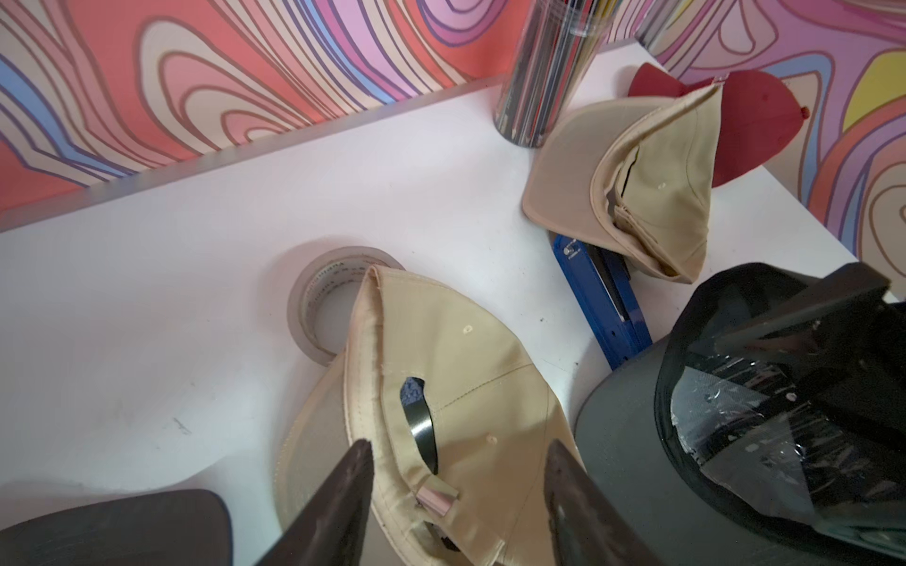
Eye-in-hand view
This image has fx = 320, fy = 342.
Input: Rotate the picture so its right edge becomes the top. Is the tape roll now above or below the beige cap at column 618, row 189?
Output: below
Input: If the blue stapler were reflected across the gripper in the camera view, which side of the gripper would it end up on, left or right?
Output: left
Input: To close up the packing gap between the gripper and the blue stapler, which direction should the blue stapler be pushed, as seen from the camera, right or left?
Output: left
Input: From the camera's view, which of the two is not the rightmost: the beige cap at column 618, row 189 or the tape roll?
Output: the tape roll
